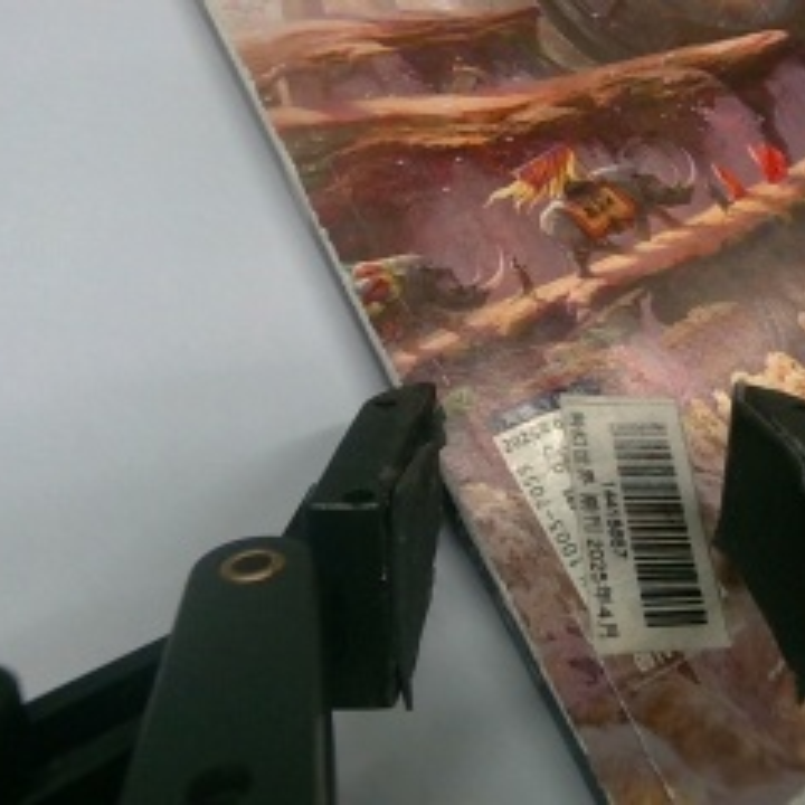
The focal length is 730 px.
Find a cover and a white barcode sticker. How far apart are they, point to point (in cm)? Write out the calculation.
Cover: at (662, 199), depth ~ 14.3 cm
White barcode sticker: at (649, 578), depth ~ 10.5 cm
Gap across the image ~ 6.6 cm
Depth gap = 14.3 - 10.5 = 3.8 cm
Total distance = sqrt(gap across the image**2 + depth gap**2) = sqrt(6.6**2 + 3.8**2) = 7.6 cm
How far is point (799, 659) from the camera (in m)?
0.08
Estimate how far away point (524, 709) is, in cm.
9.7
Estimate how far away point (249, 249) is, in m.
0.13
